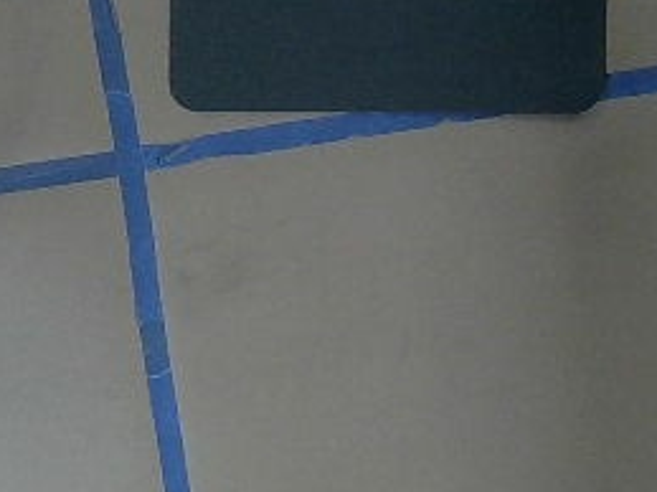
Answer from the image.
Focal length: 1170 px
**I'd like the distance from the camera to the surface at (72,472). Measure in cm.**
Approximately 45.1 cm.

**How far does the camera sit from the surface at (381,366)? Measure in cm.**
Looks like 46.6 cm.

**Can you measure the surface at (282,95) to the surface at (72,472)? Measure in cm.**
Close to 16.8 cm.

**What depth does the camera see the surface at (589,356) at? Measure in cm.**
It's 47.8 cm away.

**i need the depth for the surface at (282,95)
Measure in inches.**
The camera is 17.9 in from the surface at (282,95).

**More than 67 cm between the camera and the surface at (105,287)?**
Nope

